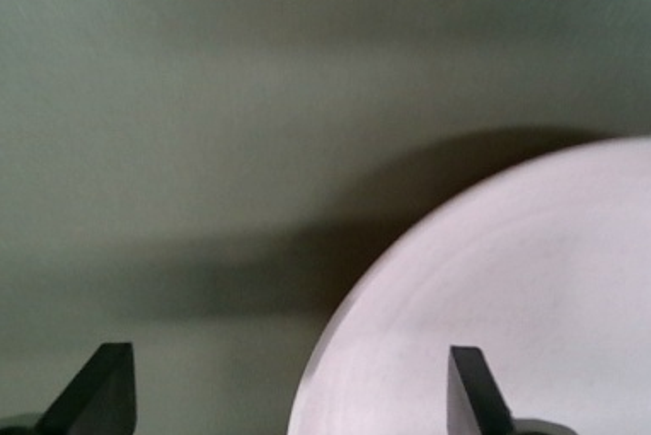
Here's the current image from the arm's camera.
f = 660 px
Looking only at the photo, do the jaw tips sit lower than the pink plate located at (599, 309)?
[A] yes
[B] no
A

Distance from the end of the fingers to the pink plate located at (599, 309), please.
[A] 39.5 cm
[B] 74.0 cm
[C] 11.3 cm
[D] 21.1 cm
C

